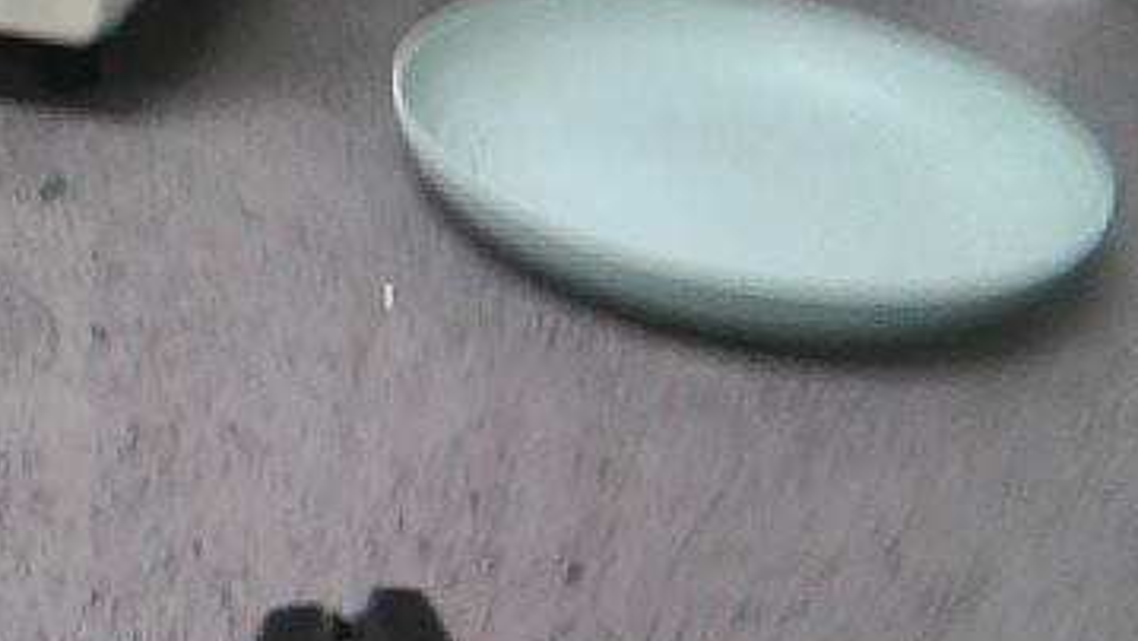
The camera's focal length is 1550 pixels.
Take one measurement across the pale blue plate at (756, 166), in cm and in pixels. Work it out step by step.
Actual size ≈ 19.5 cm
Opposite edges: (393, 88), (1100, 239)
Size in pixels = √((1100 - 393)² + (239 - 88)²) = 723 px
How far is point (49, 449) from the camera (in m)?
0.327
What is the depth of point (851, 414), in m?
0.366
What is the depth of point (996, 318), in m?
0.414
